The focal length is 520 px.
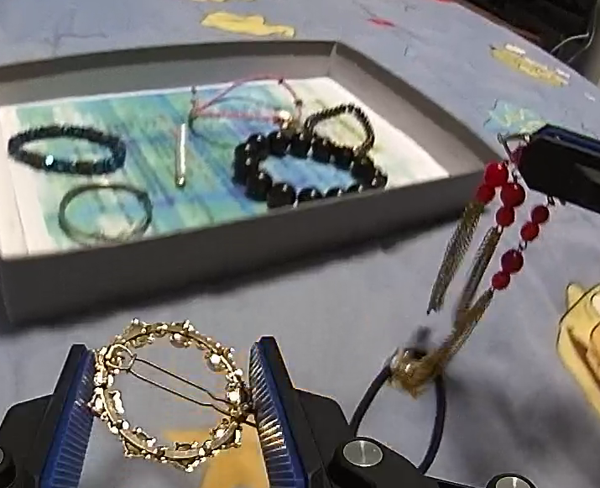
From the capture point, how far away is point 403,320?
235mm

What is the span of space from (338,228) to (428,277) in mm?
57

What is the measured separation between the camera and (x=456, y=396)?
0.212 metres

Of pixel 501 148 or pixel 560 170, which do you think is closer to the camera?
pixel 560 170

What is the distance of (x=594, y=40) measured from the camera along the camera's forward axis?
1295mm

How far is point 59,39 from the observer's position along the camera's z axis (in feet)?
1.287

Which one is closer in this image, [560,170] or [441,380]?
[560,170]

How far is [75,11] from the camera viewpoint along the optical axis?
0.453 metres

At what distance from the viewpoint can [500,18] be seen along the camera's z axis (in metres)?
1.487

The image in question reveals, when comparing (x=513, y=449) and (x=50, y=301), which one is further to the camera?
(x=513, y=449)

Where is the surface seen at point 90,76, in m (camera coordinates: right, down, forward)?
(-0.138, -0.115, 0.314)

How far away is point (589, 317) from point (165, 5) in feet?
1.634

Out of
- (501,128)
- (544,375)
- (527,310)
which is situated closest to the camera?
(544,375)

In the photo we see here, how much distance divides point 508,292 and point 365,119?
17.1 centimetres

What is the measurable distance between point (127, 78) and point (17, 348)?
0.738ft

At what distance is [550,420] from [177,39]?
1.346ft

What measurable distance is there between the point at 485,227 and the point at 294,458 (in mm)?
256

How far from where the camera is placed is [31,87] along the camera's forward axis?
0.963 feet

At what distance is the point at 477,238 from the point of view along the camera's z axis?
0.295 meters

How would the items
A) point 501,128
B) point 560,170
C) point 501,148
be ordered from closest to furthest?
point 560,170 → point 501,148 → point 501,128

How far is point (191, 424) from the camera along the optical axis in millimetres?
171

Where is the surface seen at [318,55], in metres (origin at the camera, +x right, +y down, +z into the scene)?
(0.020, -0.156, 0.414)

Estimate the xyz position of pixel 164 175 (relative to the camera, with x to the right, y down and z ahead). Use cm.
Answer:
(-7.4, -3.7, 27.4)
